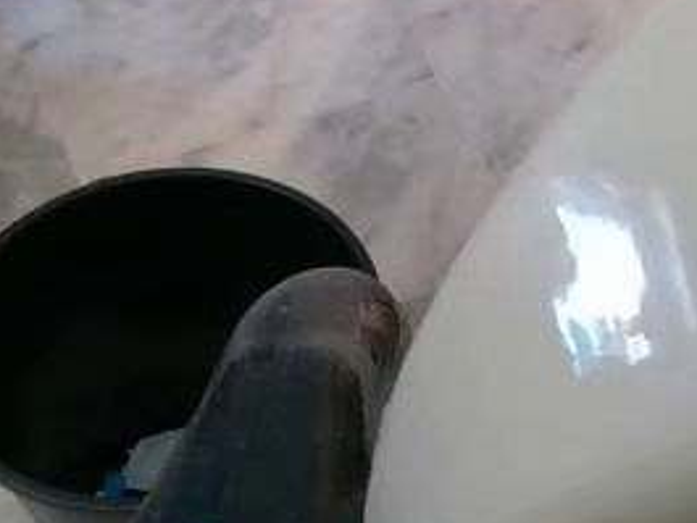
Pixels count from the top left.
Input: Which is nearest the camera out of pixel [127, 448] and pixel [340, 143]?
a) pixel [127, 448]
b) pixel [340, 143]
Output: a
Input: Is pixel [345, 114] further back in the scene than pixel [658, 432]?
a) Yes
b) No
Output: a
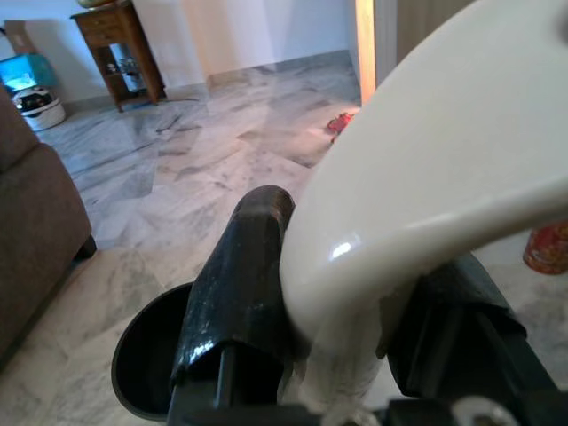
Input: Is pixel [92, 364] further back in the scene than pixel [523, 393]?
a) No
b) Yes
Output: b
